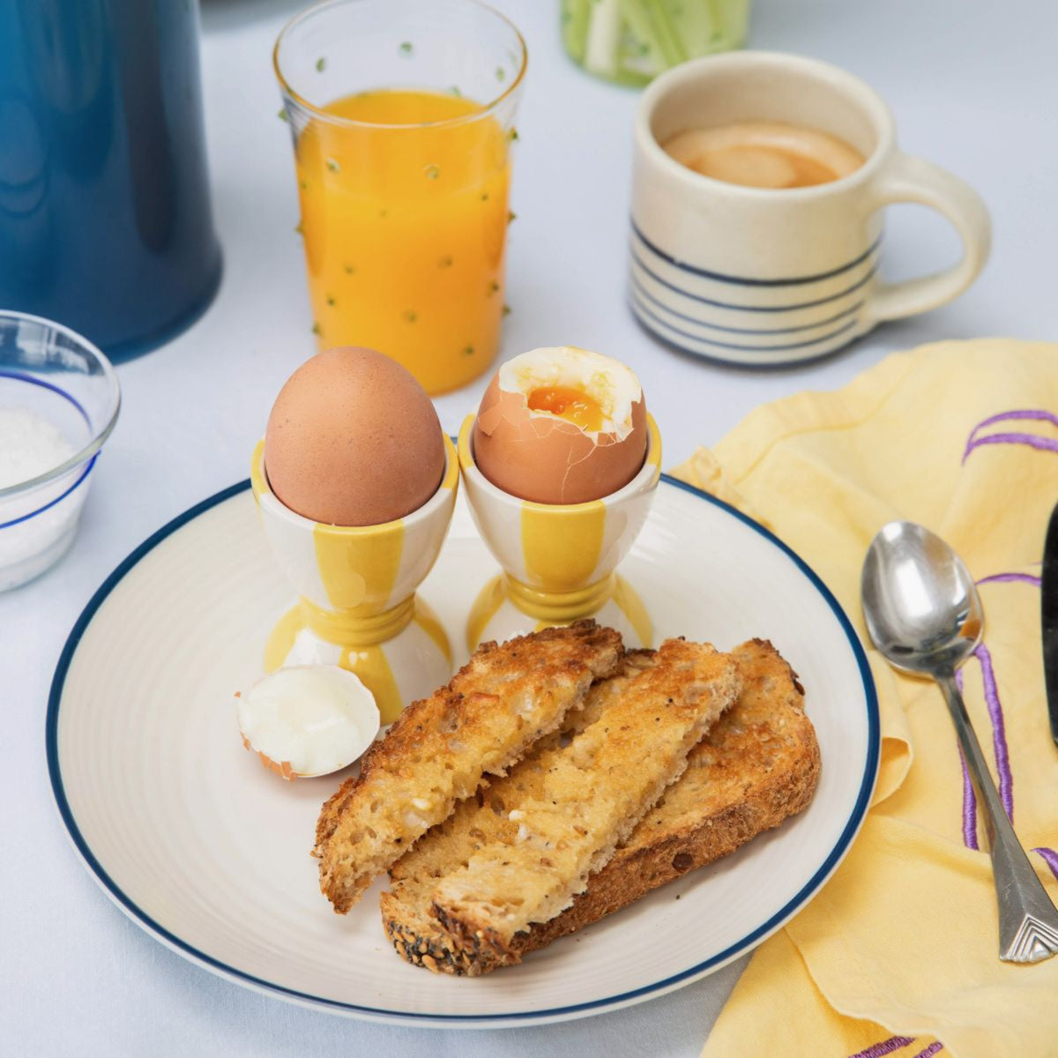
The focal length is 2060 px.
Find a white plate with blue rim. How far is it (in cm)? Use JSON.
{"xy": [263, 825], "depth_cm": 53.3}
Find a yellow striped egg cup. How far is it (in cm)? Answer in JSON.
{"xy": [361, 592], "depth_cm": 53.2}
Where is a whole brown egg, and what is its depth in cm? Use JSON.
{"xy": [353, 439], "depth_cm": 50.8}
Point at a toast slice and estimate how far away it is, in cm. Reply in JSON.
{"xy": [661, 842], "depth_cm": 50.6}
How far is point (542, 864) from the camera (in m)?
0.494
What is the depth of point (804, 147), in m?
0.702
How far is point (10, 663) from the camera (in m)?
0.589
